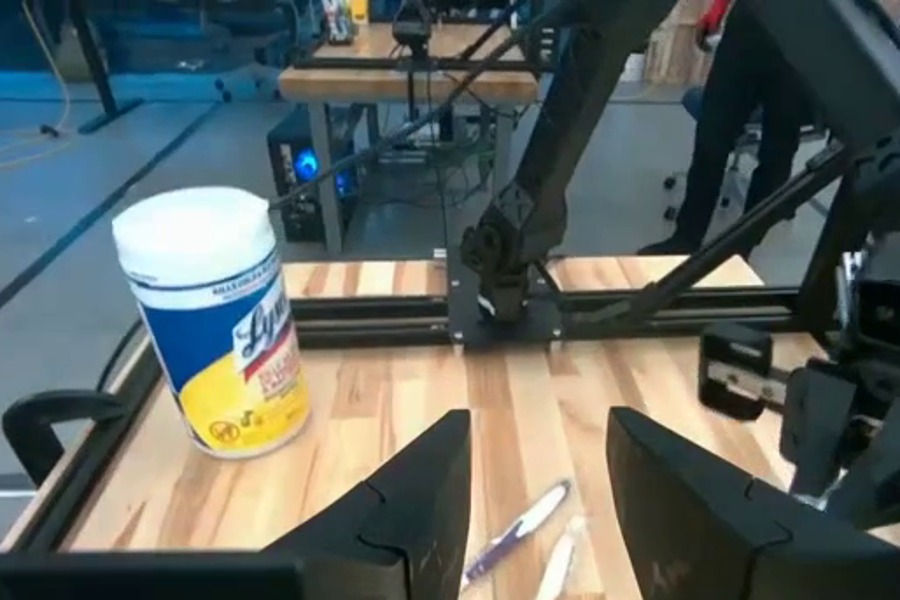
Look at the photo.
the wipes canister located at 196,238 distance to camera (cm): 39.1
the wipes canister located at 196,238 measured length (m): 0.227
